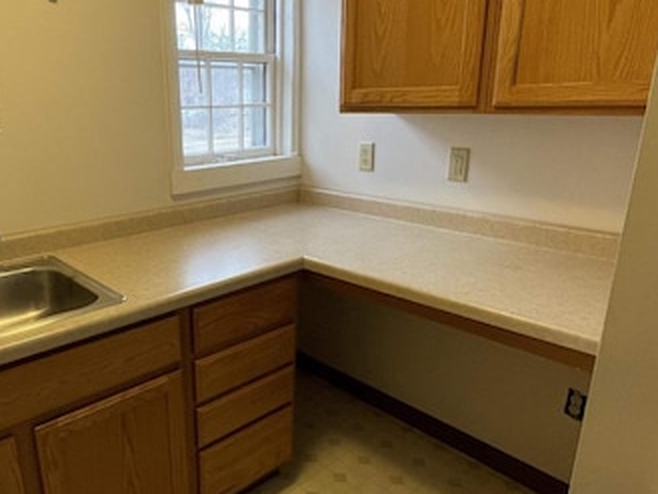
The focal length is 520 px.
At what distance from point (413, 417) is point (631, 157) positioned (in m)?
1.28

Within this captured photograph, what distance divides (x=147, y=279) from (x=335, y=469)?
110 cm

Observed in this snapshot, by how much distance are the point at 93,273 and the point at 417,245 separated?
1.09 meters

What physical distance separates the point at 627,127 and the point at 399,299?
0.83 m

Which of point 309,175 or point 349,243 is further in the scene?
point 309,175

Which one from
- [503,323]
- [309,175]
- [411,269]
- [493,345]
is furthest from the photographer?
[309,175]

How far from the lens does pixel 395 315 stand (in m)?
2.25

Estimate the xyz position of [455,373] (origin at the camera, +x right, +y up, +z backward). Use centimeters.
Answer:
(47, -50, -212)

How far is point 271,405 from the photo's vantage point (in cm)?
175

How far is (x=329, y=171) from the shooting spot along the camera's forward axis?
7.82 ft

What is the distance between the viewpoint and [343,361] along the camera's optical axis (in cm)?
250

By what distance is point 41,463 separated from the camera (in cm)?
114

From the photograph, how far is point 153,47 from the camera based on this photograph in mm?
1818

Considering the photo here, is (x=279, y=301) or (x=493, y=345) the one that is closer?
(x=279, y=301)

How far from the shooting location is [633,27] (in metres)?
1.31

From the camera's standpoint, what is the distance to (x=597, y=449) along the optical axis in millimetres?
837

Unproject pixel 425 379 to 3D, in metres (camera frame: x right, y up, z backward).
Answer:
(0.37, -0.55, -2.22)

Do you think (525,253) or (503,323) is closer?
(503,323)

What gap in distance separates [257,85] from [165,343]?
4.54 ft

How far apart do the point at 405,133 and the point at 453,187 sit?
0.95ft

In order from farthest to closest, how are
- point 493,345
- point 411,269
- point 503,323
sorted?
point 493,345 → point 411,269 → point 503,323

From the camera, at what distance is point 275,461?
1825mm

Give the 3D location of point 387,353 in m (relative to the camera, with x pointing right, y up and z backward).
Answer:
(0.23, -0.47, -2.32)
